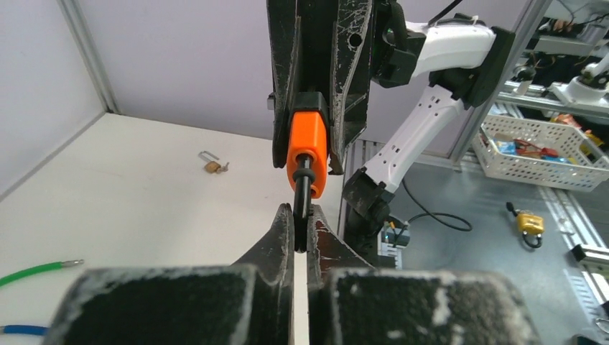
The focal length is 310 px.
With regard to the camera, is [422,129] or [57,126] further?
[57,126]

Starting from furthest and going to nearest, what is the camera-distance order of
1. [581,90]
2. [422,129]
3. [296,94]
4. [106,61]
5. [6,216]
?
1. [581,90]
2. [106,61]
3. [6,216]
4. [422,129]
5. [296,94]

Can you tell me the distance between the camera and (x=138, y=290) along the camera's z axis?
3.3 cm

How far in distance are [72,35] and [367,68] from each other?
891 mm

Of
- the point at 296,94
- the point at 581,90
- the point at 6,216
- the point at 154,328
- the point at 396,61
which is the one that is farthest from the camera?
the point at 581,90

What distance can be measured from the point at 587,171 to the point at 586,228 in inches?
5.49

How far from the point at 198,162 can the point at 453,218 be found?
623mm

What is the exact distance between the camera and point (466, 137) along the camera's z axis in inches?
31.41

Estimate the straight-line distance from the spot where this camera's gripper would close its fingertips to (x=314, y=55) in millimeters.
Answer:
115

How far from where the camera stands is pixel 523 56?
988mm

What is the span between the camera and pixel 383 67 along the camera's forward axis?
30.9cm

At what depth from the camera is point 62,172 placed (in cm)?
71.4

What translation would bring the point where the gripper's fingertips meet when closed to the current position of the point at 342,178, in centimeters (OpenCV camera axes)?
(9.4, -0.6, 62.3)

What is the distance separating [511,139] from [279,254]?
969 millimetres

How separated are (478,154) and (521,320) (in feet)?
3.09

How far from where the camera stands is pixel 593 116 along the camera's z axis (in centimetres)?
106.0

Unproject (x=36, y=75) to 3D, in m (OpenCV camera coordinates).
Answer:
(-0.615, -0.224, 0.699)

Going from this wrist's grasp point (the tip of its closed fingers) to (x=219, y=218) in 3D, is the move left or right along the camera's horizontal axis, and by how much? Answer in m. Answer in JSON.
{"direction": "left", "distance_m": 0.182}

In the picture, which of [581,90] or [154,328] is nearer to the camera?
[154,328]

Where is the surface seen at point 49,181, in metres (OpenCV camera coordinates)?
(-0.580, 0.017, 0.692)

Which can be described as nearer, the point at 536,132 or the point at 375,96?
the point at 375,96

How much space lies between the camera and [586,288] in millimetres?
600

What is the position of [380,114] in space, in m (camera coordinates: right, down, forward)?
(0.201, -0.159, 0.828)

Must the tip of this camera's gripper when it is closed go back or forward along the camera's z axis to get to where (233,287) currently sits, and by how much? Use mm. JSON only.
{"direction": "back", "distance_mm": 116}

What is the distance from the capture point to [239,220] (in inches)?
25.82

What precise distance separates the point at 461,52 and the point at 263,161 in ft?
1.68

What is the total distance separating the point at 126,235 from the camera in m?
0.61
